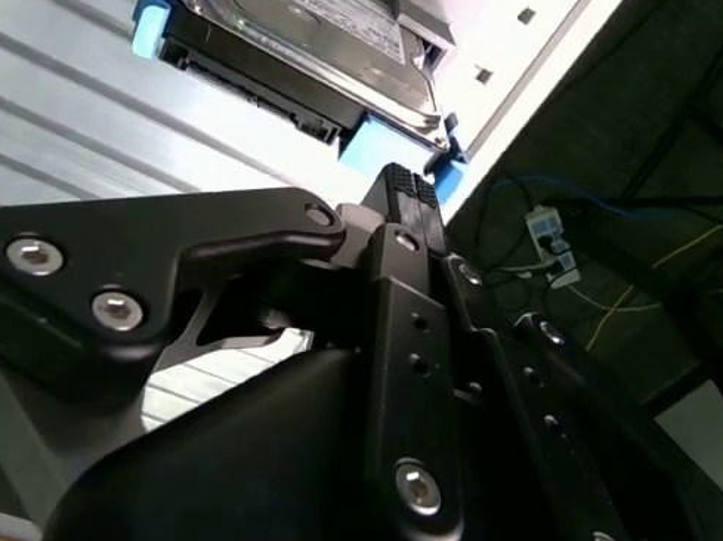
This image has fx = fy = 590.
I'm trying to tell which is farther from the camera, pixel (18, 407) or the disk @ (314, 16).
Farther: the disk @ (314, 16)
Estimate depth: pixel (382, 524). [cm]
6 cm or so.
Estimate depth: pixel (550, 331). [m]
That's 0.12 m.
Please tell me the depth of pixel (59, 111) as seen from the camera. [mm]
Roughly 353 mm.
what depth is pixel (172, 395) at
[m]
That's 0.51 m.
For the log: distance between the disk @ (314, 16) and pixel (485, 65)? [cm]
Estimated: 15 cm.
